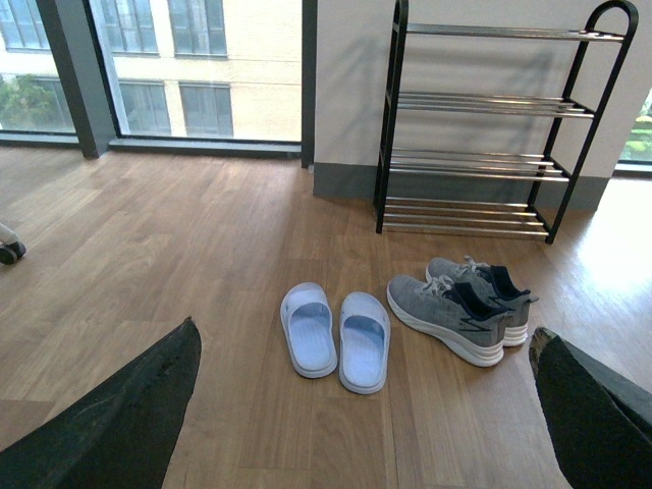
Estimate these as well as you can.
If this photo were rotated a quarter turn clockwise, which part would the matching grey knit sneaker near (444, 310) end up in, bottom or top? bottom
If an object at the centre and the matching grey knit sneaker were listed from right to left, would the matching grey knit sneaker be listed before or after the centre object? before
